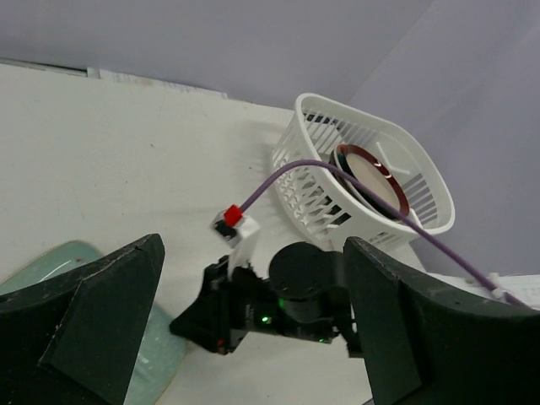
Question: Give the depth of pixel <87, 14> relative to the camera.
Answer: I'd say 583 millimeters.

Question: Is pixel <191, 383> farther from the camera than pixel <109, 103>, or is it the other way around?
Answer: Pixel <109, 103> is farther.

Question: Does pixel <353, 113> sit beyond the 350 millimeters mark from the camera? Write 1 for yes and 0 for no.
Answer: 1

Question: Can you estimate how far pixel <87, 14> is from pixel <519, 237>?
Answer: ~961 millimeters

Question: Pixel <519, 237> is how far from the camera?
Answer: Approximately 702 millimeters.

